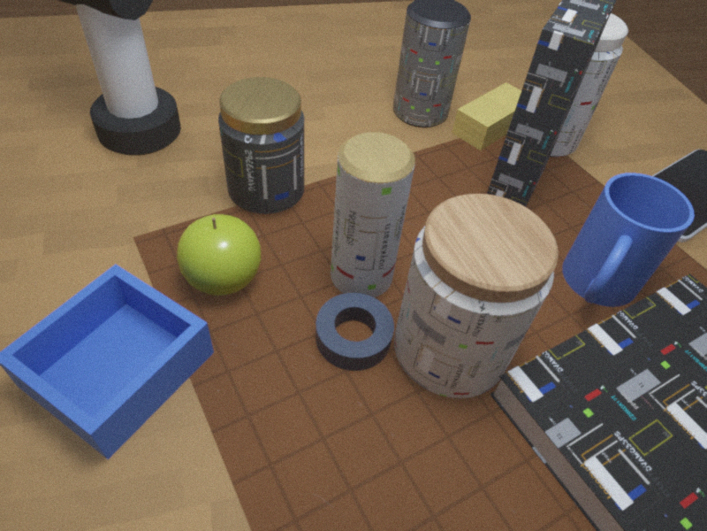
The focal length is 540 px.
farther target (point x=148, y=36, the can at x=369, y=211): point x=148, y=36
distant one of the block at x=487, y=117, the box at x=548, y=95: block
the mug at x=626, y=237 distance from viewpoint (millimeters): 408
viewer distance to point x=672, y=117 (millimeters): 675
estimated depth of point x=130, y=130 (millimeters): 530
lens-to-point x=170, y=367 distance (millimeters): 367
depth to point x=341, y=252 (millimeters): 418
sensor-to-point x=649, y=390 distance (millimeters): 384
